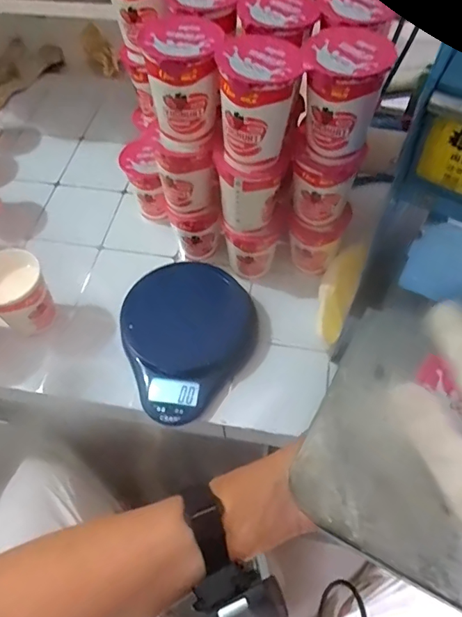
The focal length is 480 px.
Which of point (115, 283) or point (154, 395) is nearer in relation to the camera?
point (154, 395)

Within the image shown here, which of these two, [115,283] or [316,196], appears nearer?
[316,196]

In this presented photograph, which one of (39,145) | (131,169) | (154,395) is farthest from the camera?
(39,145)

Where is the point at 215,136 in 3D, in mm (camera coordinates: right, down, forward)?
(-15, -160, 447)

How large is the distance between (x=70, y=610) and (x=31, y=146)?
0.647 m

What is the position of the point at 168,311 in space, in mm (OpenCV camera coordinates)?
(-68, 3, 516)

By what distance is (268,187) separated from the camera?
0.446m

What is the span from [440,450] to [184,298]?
12.63 inches

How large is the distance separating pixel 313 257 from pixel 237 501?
284mm

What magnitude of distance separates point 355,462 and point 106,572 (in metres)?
0.184

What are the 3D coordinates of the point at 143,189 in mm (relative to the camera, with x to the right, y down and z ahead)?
(-105, -144, 579)

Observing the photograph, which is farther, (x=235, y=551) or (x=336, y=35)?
(x=336, y=35)

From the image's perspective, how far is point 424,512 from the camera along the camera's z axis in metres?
0.318

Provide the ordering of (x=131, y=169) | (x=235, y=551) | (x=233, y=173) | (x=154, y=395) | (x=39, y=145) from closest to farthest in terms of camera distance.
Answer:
(x=235, y=551) → (x=233, y=173) → (x=154, y=395) → (x=131, y=169) → (x=39, y=145)

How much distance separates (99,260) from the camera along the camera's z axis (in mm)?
610

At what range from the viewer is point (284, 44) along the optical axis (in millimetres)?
384

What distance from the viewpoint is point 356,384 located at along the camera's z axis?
362 millimetres

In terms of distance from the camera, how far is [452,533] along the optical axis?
0.308m

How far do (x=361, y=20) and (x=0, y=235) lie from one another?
0.498 meters

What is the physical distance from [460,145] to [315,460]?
0.219m

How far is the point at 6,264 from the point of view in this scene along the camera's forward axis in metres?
0.492

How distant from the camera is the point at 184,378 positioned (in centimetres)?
49.3

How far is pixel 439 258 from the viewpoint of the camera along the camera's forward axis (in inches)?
23.72
